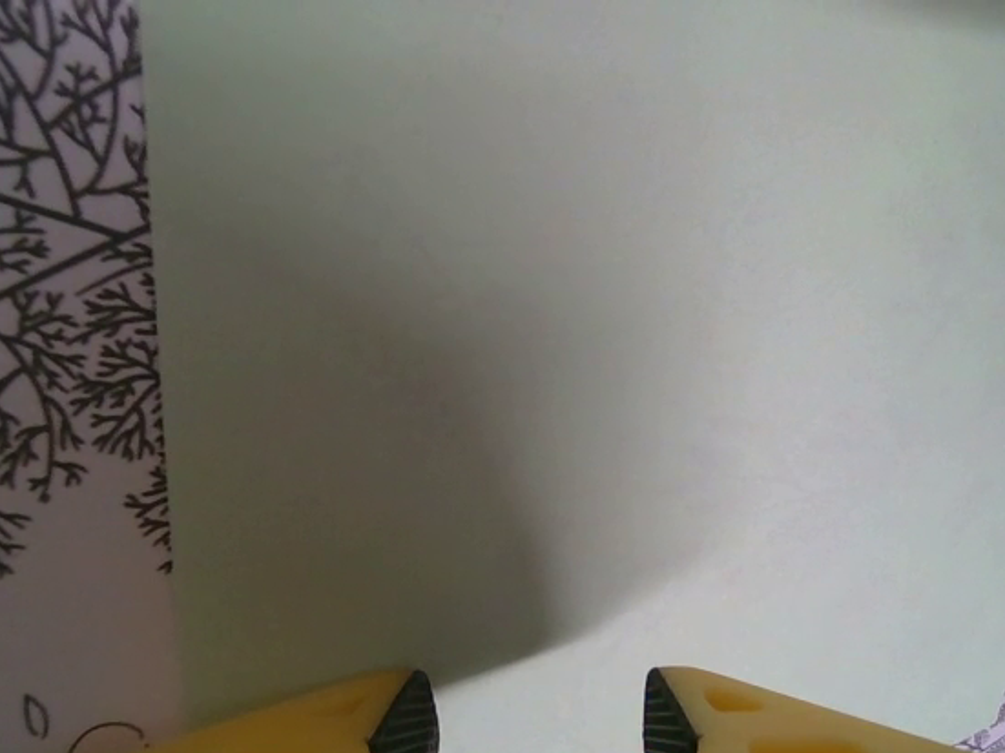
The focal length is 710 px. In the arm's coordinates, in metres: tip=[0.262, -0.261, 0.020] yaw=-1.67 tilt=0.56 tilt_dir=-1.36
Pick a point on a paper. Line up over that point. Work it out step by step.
Paper: at (661, 329)
Going straight down, the gripper lands at: (507, 671)
Error right in the picture: about 0.024 m
Error up in the picture: about 0.047 m
Picture right, in the arm's axes = (cos(yaw), sin(yaw)) = (cos(-1.67), sin(-1.67)) = (-0.099, -0.995)
Picture up, in the arm's axes = (-sin(yaw), cos(yaw)) = (0.995, -0.099)
Move = error right * picture right + error up * picture up = 0.024 * (-0.099, -0.995) + 0.047 * (0.995, -0.099) = (0.044, -0.029) m
Goal = tip + move = (0.262, -0.261) + (0.044, -0.029) = (0.306, -0.290) m
Length of the move = sqrt(0.044^2 + (-0.029)^2) = 0.053 m
Lined up to begin with (within 0.02 m)? 0.053 >= 0.02, so no
